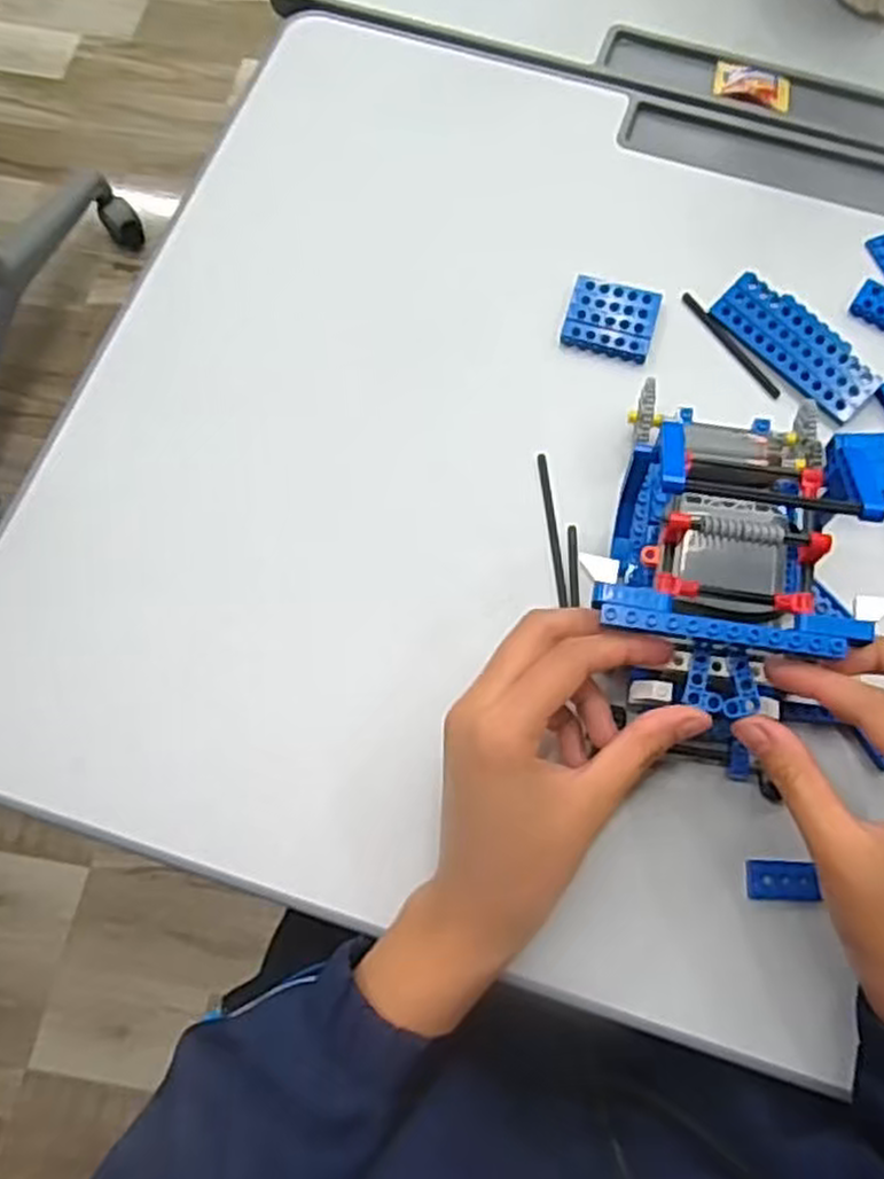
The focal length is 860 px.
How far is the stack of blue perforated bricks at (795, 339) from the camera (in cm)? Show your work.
Endpoints: (727, 289), (864, 404)
Actual span: about 9.6 cm
Apparent span = sqrt((864 - 727)^2 + (404 - 289)^2) = 179 px
Distance = focal length * actual span / apparent span = 860 * 9.6 / 179 = 46.1 cm
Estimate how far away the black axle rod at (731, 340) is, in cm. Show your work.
Endpoints: (683, 293), (780, 397)
Actual span: about 7.7 cm
Apparent span = sqrt((780 - 683)^2 + (397 - 293)^2) = 142 px
Distance = focal length * actual span / apparent span = 860 * 7.7 / 142 = 46.6 cm
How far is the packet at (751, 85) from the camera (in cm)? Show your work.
Endpoints: (713, 76), (790, 97)
Actual span: about 5.0 cm
Apparent span = sqrt((790 - 713)^2 + (97 - 76)^2) = 80 px
Distance = focal length * actual span / apparent span = 860 * 5.0 / 80 = 53.8 cm
